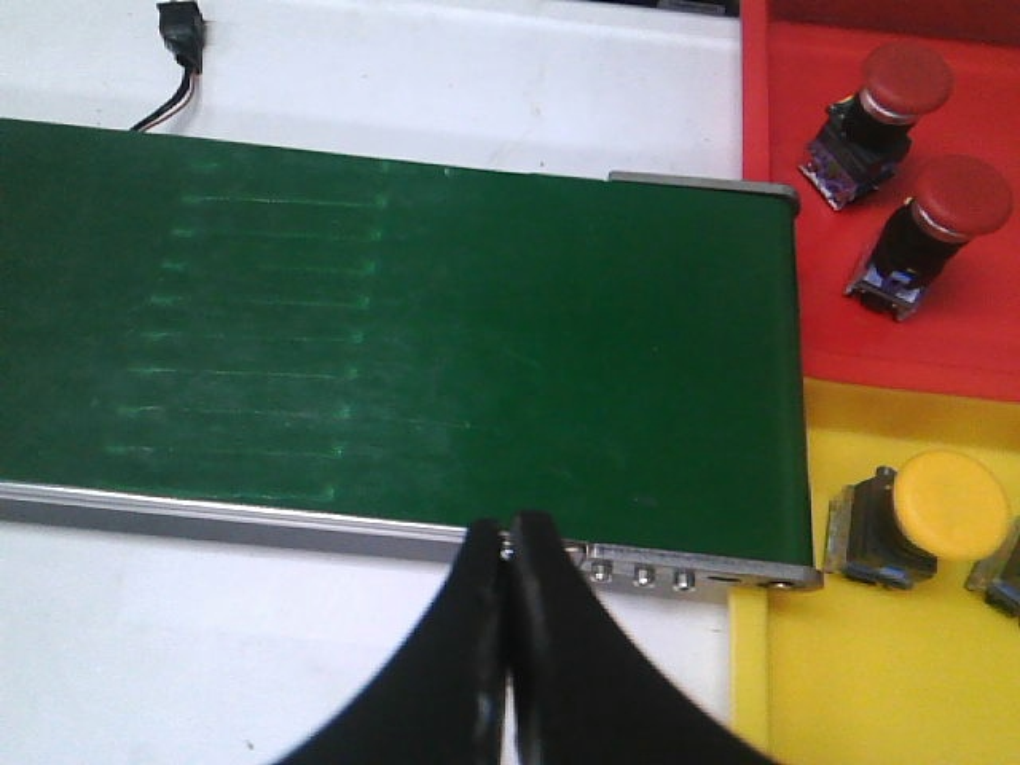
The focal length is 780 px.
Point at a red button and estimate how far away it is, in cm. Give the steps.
Location: (909, 78)
Endpoints: (864, 78), (952, 78)
Size in pixels = 952 - 864 = 88 px
Real size ~ 3.6 cm
Depth = focal length * real size / size in pixels = 780 * 3.6 / 88 = 31.9 cm
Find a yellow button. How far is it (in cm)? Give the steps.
Location: (950, 502)
Endpoints: (894, 504), (1008, 504)
Size in pixels = 1008 - 894 = 114 px
Real size ~ 3.7 cm
Depth = focal length * real size / size in pixels = 780 * 3.7 / 114 = 25.3 cm
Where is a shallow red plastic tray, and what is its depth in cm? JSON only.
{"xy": [805, 48], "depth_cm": 44.4}
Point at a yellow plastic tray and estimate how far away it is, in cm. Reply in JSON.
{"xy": [851, 673], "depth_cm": 31.2}
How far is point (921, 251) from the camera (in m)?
0.335
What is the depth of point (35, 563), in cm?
32.3
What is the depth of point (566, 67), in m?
0.438
